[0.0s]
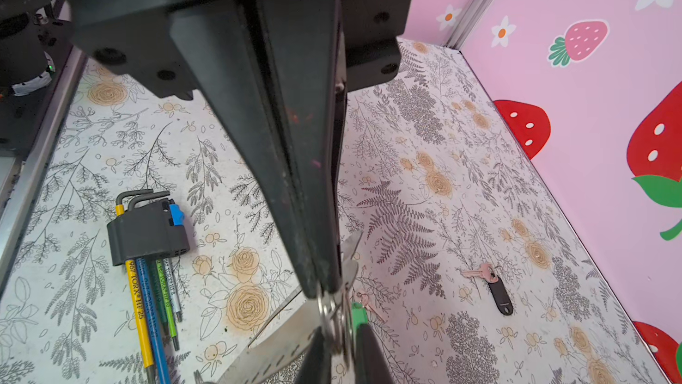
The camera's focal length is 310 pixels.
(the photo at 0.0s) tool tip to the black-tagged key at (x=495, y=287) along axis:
22.6 centimetres
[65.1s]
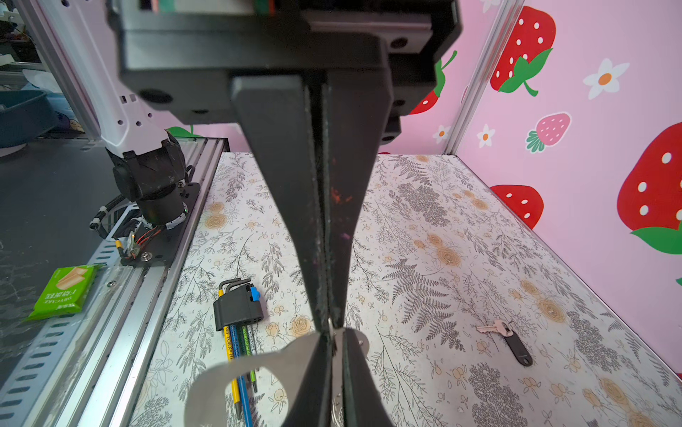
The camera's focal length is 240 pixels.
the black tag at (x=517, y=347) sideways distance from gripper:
right 26.4 centimetres
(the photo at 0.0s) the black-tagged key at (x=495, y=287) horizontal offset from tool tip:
right 19.8 centimetres
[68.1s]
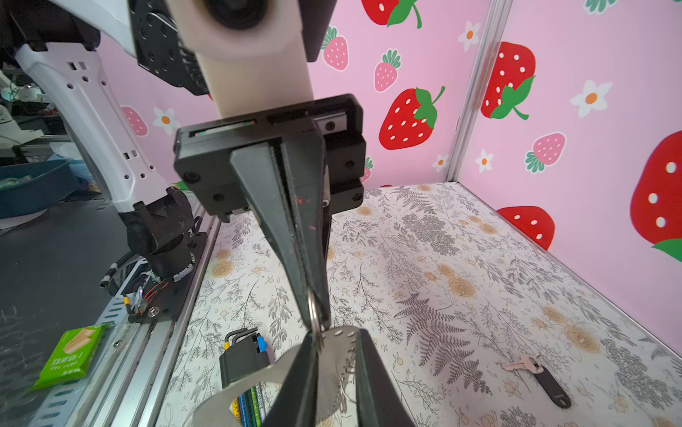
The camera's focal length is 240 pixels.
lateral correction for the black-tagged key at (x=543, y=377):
right
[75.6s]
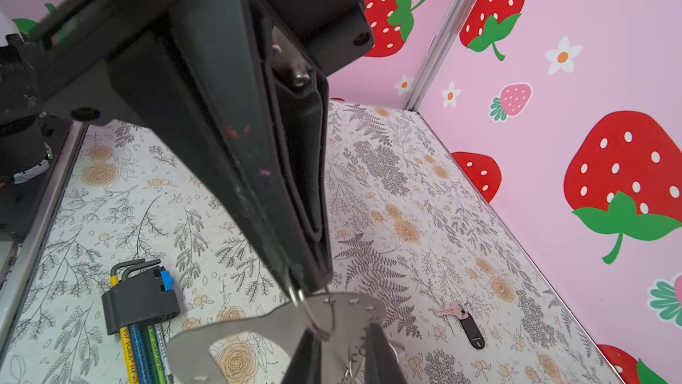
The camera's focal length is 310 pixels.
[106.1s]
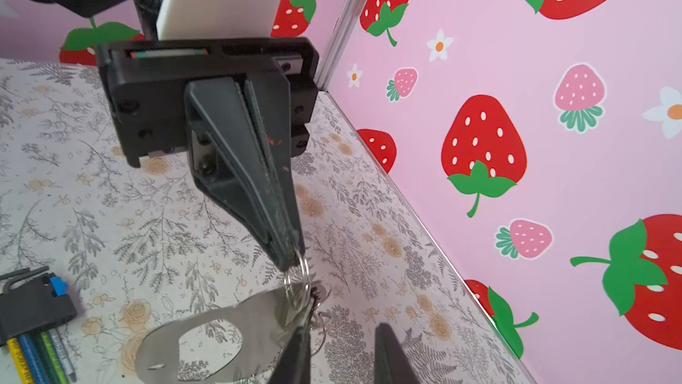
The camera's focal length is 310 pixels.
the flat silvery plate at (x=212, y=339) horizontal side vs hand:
left
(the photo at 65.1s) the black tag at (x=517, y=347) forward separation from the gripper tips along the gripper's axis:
15.9 centimetres
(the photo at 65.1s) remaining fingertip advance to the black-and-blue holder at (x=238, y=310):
16.7 centimetres
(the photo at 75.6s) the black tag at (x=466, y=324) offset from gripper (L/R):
right 17.3 centimetres
